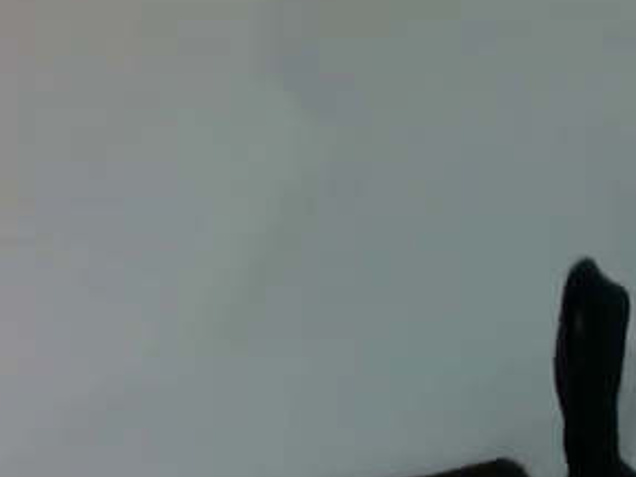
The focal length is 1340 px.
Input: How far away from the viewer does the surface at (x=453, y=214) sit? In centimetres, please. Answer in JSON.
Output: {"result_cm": 26.8}
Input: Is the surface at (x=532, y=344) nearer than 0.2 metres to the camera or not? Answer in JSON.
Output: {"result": false}
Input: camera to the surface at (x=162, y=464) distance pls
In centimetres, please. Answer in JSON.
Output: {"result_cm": 24.9}
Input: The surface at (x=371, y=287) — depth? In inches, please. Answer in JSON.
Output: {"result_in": 10.3}
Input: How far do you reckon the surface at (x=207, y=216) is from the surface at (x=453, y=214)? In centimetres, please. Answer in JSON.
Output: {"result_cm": 4.8}
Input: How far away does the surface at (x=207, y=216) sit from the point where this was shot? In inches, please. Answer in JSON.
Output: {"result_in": 10.6}
